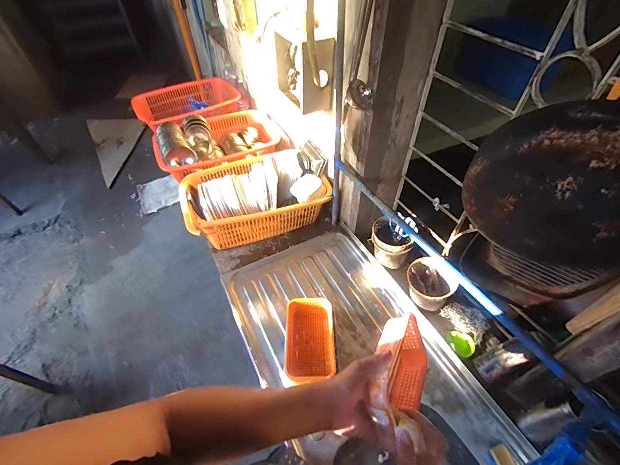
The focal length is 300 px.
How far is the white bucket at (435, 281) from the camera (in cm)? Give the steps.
Edge pixels: (408, 267), (447, 302)
Real size ≈ 16.0 cm
Apparent size = √((447 − 408)² + (302 − 267)²) = 52 px
Distance from the camera = focal length × real size / apparent size = 300 × 16.0 / 52 = 92.3 cm
